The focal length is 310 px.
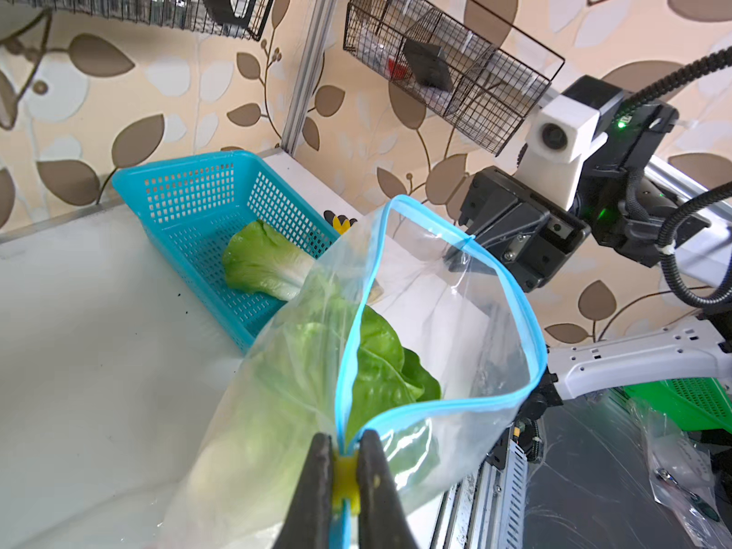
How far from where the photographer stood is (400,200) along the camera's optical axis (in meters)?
0.21

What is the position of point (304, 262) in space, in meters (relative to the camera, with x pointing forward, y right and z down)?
(0.509, -0.106, -0.019)

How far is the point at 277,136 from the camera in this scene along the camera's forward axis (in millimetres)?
862

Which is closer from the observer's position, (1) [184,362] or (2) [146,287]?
(1) [184,362]

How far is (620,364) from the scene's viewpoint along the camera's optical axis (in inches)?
18.76

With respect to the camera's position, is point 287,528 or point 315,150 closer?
point 287,528

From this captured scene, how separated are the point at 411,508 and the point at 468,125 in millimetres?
640

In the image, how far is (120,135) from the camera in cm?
48.4

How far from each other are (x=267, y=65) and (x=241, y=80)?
0.08 m

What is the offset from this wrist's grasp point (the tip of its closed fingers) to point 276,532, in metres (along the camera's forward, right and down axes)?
(0.080, -0.047, 0.090)

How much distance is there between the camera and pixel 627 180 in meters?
0.31

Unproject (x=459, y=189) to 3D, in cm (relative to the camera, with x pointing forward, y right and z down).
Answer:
(77.1, 22.7, -19.8)

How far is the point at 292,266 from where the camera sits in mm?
498

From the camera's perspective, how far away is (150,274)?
1.532ft

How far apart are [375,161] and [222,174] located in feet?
1.36

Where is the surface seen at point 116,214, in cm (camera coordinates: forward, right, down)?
(50.3, -43.5, -9.8)

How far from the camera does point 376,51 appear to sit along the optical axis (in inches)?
22.83

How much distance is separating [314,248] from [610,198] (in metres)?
0.44

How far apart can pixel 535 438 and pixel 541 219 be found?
50.8cm

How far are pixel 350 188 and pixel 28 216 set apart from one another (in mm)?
683

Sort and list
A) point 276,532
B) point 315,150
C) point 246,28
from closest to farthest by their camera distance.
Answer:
point 276,532 → point 246,28 → point 315,150

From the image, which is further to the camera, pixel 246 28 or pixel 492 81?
pixel 492 81

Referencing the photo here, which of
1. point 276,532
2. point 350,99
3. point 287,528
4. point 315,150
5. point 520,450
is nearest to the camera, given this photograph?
point 287,528

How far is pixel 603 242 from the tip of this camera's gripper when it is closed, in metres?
0.36

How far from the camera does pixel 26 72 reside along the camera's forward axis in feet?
1.13

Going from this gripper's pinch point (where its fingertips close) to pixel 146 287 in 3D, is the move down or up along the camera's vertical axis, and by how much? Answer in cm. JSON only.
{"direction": "up", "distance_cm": 3.2}

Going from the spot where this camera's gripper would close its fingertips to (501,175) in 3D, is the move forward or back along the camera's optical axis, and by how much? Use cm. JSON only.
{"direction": "forward", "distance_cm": 20.4}
